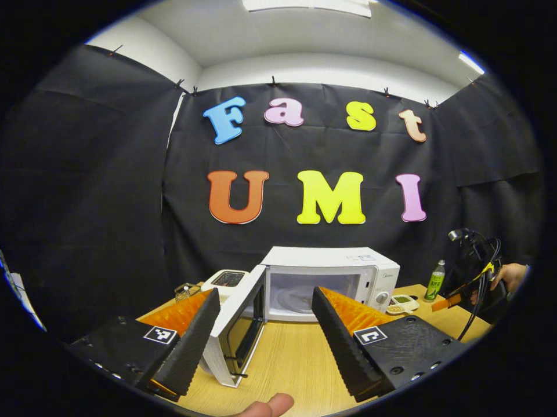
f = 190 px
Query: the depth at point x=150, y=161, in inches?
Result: I'd estimate 29.0 inches.
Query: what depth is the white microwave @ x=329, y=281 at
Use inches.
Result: I'd say 20.7 inches.
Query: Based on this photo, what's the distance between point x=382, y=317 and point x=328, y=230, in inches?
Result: It's about 30.1 inches.
